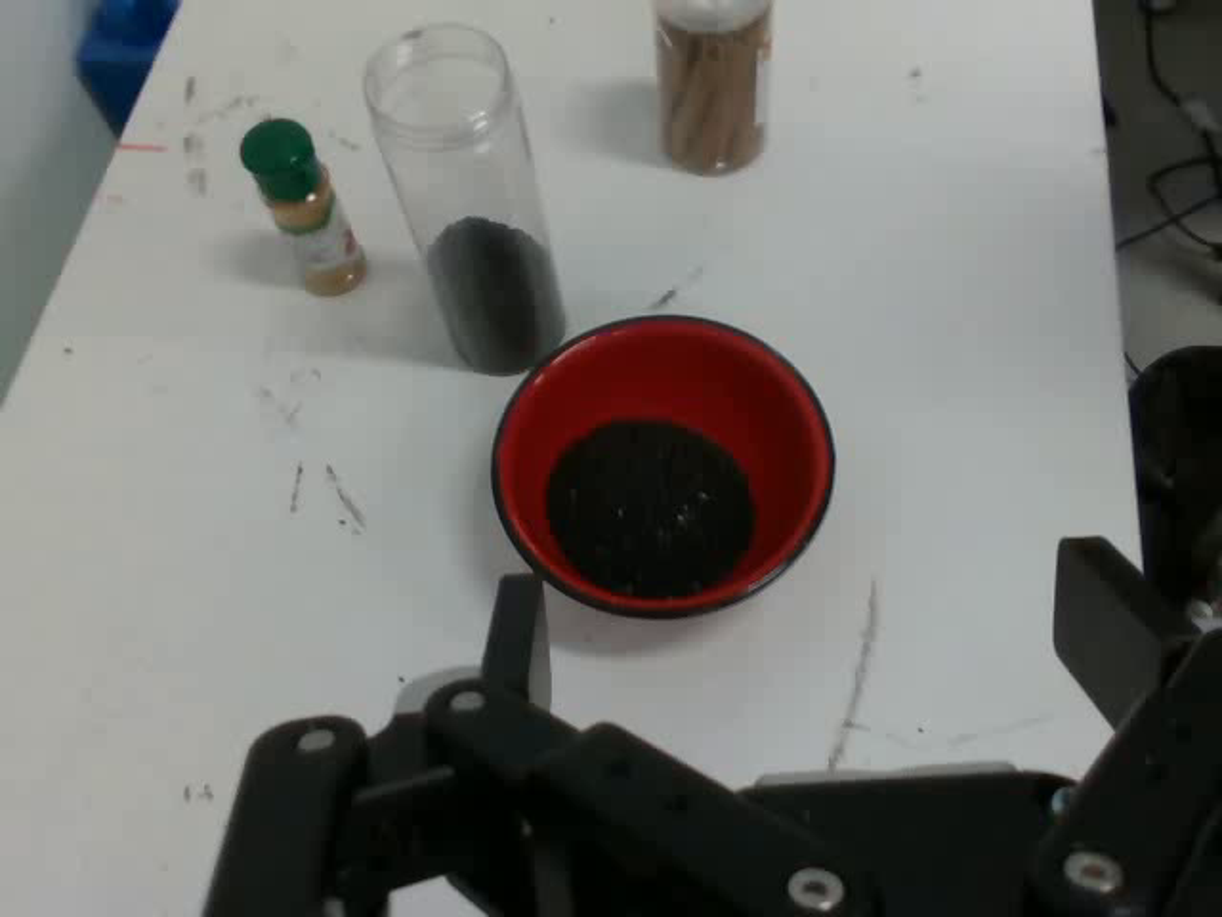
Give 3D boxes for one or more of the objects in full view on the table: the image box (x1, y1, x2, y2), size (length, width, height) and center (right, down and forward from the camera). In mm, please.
- red bowl: [493, 315, 834, 619], [150, 146, 60], [25, 12, 544] mm

